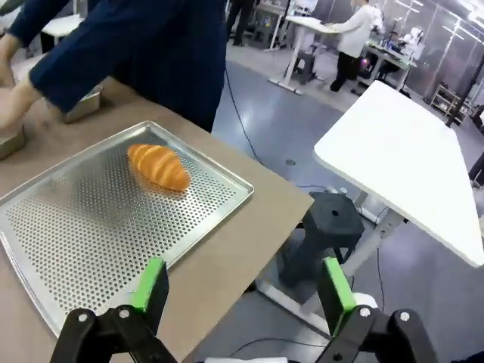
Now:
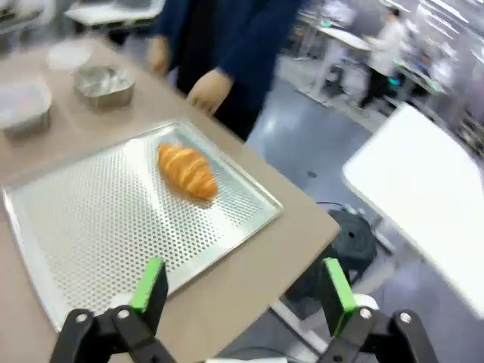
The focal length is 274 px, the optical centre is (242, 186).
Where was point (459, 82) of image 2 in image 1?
[431, 55]
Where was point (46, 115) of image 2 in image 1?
[22, 132]
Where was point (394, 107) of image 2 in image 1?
[367, 87]
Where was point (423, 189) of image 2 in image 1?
[399, 158]
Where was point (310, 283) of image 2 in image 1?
[302, 267]
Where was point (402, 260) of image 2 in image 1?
[388, 228]
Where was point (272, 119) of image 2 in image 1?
[248, 112]
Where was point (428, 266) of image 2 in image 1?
[420, 237]
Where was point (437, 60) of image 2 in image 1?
[407, 36]
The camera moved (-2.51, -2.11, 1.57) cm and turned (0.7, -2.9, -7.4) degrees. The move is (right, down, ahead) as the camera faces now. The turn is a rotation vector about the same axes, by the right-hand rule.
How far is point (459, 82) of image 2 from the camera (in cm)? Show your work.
Match in image 1: (431, 55)
Lens distortion: too large to triangulate
Estimated depth ≈ 409.7 cm
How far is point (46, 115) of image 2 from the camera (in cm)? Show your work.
Match in image 1: (22, 132)
Lens distortion: too large to triangulate
Estimated depth ≈ 44.8 cm
